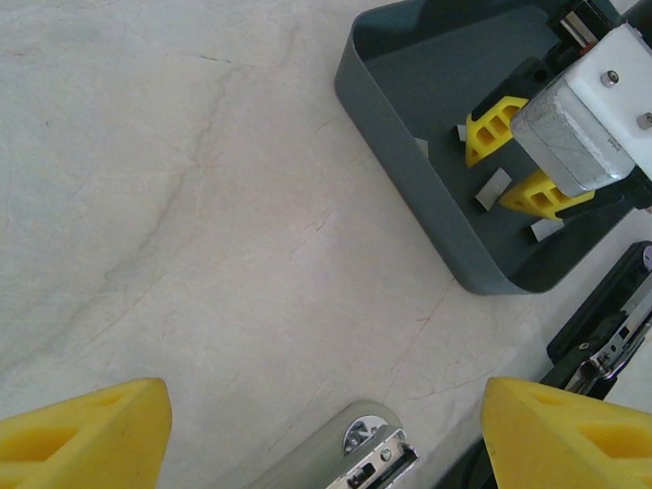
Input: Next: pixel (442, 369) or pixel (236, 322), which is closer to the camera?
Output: pixel (236, 322)
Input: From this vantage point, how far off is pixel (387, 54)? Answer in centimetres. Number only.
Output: 28.9
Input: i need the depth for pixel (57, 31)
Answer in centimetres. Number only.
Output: 21.2
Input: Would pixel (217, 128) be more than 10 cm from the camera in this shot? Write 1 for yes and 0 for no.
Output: 1
